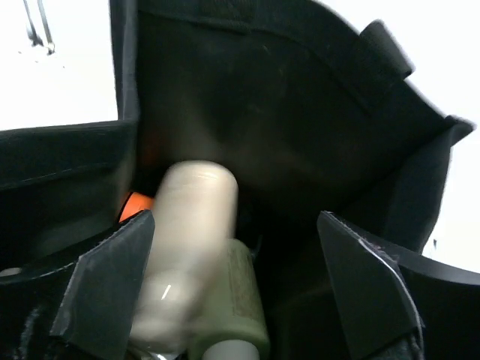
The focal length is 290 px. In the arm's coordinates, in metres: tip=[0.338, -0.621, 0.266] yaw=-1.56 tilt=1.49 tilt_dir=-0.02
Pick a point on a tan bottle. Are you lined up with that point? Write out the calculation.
Tan bottle: pixel (190, 196)
Where the gripper would land if lowered straight down: (177, 307)
Error right in the image: about -0.013 m, after correcting for the viewing angle (in raw pixels, the point is right of the landing spot)
Error up in the image: about 0.069 m
Image right, in the arm's axes = (cos(yaw), sin(yaw)) = (cos(-1.56), sin(-1.56)) = (0.011, -1.000)
Image up, in the arm's axes = (-sin(yaw), cos(yaw)) = (1.000, 0.011)
Move = error right * image right + error up * image up = -0.013 * (0.011, -1.000) + 0.069 * (1.000, 0.011) = (0.069, 0.014) m
New position = tip + move = (0.338, -0.621) + (0.069, 0.014) = (0.407, -0.607) m
Distance to move = sqrt(0.069^2 + 0.014^2) = 0.070 m
Lined up (within 0.02 m)? 0.070 >= 0.02, so no
